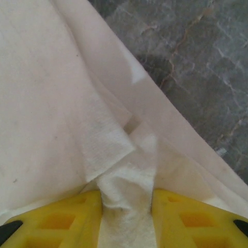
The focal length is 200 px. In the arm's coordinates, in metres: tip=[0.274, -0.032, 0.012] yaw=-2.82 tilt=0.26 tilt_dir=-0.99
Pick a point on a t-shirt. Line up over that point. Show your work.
T-shirt: at (129, 196)
Going straight down, the gripper lands at: (126, 198)
Error right in the image ≈ 0.002 m
Error up in the image ≈ 0.005 m
Image right, in the arm's axes = (cos(yaw), sin(yaw)) = (cos(-2.82), sin(-2.82)) = (-0.949, -0.316)
Image up, in the arm's axes = (-sin(yaw), cos(yaw)) = (0.316, -0.949)
Move = error right * image right + error up * image up = 0.002 * (-0.949, -0.316) + 0.005 * (0.316, -0.949) = (0.000, -0.005) m
Goal = tip + move = (0.274, -0.032) + (0.000, -0.005) = (0.274, -0.037) m
Length of the move = sqrt(0.000^2 + (-0.005)^2) = 0.005 m
Already lined up (within 0.02 m)? 0.005 < 0.02, so yes
